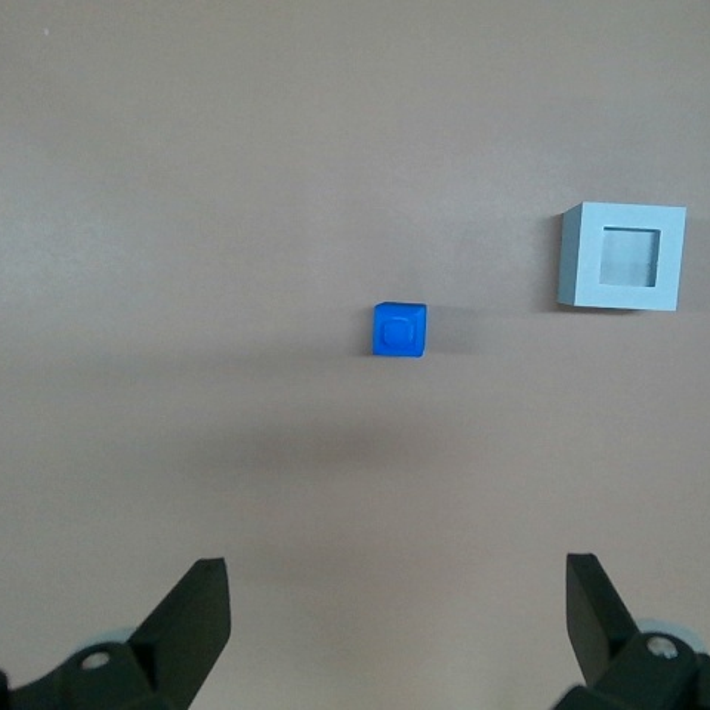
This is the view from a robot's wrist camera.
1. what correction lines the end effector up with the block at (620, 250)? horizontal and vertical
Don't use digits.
seventeen centimetres to the right, ten centimetres up
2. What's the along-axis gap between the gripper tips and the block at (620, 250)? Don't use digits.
thirty-seven centimetres
